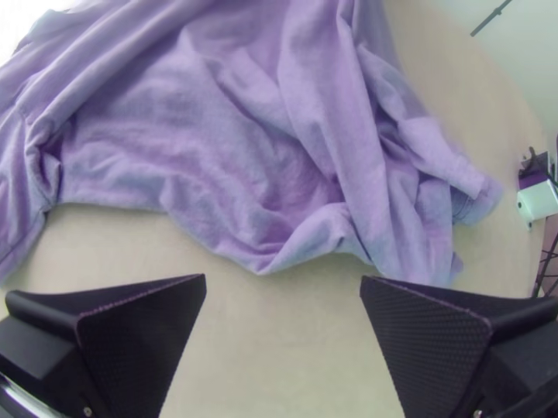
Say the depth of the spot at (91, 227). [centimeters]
14.5 centimeters
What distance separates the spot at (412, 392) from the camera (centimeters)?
6.3 centimeters
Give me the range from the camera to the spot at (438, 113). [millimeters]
233 millimeters
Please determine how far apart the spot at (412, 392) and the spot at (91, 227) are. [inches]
7.5 inches
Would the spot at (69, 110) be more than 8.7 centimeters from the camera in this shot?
yes
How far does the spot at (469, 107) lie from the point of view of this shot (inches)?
10.0 inches
